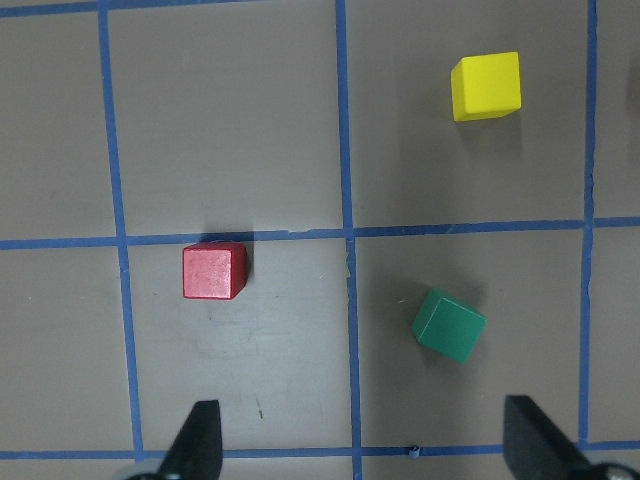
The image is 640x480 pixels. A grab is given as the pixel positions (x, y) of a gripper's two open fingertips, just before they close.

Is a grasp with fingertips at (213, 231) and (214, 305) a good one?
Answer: Yes

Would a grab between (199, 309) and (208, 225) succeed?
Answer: Yes

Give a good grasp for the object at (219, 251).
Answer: [[213, 303], [223, 233]]

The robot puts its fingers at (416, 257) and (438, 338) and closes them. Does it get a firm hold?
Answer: No

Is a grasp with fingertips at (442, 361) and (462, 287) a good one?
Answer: Yes

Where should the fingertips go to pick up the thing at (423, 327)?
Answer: [[435, 281], [452, 362]]

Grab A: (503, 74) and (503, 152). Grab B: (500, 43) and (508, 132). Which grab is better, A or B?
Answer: B

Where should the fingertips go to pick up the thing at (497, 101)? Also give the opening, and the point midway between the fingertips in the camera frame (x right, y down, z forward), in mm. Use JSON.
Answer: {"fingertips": [[478, 135], [483, 44]], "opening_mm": 84, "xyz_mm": [149, -143, 437]}

